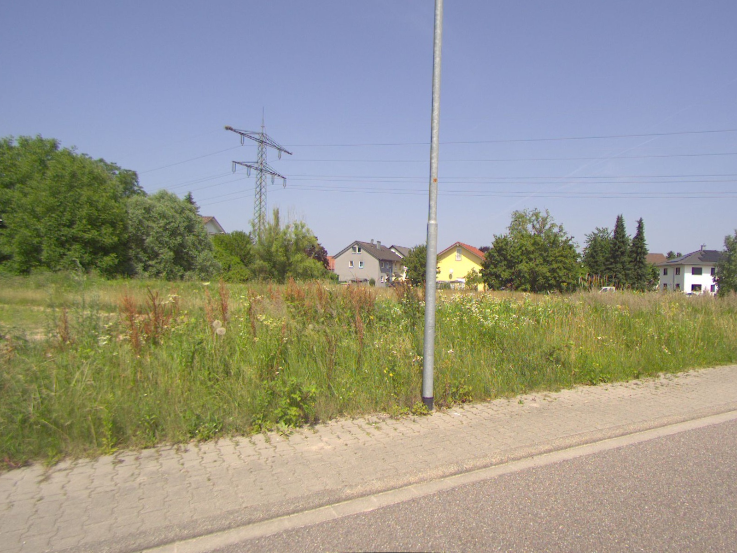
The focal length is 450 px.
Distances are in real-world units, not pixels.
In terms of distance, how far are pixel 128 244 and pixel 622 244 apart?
6993 centimetres

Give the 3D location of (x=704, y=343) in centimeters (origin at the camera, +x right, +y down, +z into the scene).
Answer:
(622, 118, 800)

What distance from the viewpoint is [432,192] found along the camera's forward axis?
16.0 feet

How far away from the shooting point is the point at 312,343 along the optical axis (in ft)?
18.2

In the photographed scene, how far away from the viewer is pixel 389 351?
5526 millimetres

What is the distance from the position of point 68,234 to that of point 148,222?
6678 mm

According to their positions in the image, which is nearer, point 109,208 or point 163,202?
point 109,208

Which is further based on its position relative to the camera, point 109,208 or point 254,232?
point 254,232

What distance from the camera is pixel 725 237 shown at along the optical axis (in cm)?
4815

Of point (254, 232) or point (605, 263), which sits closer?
point (254, 232)

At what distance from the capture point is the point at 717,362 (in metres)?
7.37

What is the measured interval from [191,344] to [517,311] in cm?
527

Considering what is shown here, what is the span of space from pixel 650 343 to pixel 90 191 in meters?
36.9

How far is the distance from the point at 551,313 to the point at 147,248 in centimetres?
3847

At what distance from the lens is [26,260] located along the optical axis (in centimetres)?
3235

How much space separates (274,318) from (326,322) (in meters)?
1.76

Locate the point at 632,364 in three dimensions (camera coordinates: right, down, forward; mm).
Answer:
(3997, 1284, 6632)

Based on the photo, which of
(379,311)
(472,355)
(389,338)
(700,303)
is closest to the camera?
(389,338)

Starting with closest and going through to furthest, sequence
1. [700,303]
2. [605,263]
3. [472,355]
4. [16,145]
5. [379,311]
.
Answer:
[472,355] → [379,311] → [700,303] → [16,145] → [605,263]

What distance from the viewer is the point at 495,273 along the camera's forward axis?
63997 mm

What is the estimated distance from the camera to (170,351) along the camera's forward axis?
210 inches

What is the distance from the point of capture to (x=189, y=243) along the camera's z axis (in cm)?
4259

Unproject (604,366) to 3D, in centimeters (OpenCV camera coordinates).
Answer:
(342, 124, 636)
